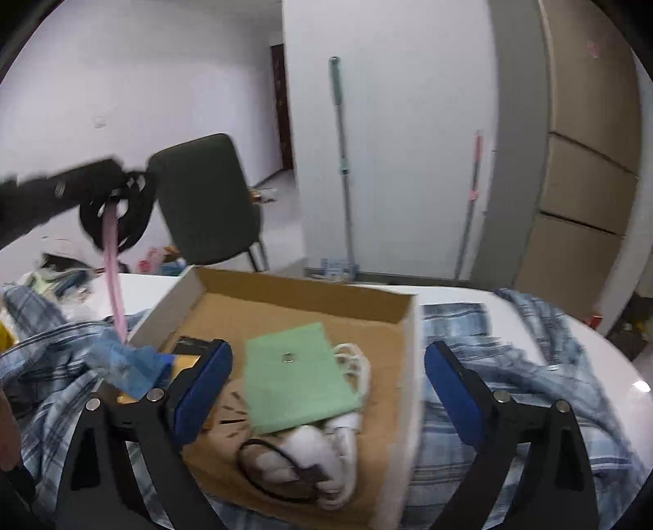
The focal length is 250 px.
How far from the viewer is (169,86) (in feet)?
4.646

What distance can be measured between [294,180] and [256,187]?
1.787 ft

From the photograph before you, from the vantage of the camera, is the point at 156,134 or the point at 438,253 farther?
the point at 156,134

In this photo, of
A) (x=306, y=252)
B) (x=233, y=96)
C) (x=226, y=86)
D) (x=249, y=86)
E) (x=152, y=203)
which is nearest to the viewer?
(x=152, y=203)

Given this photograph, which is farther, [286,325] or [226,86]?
[226,86]

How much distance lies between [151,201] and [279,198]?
9.340 ft

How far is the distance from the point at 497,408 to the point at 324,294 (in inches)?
7.15

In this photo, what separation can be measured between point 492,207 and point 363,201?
631 millimetres

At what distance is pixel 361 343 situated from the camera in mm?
211

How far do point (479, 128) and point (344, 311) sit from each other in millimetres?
1114

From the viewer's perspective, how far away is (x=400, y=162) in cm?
104.6

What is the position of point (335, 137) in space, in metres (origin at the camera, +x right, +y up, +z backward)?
(0.042, 0.581, -1.049)

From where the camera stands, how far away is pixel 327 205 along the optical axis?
125.1cm

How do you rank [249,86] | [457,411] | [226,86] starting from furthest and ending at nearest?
[249,86] → [226,86] → [457,411]

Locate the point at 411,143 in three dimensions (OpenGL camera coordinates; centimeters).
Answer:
(37.6, 54.0, -98.2)

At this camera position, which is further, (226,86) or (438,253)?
(226,86)

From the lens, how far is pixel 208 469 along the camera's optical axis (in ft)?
0.390

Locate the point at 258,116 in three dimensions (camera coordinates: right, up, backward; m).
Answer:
(-0.935, 2.051, -2.952)

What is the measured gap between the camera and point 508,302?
248 mm

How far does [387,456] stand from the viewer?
13.1 cm

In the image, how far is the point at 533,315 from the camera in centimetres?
21.0

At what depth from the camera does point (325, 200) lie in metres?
1.241

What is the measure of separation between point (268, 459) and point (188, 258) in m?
1.086
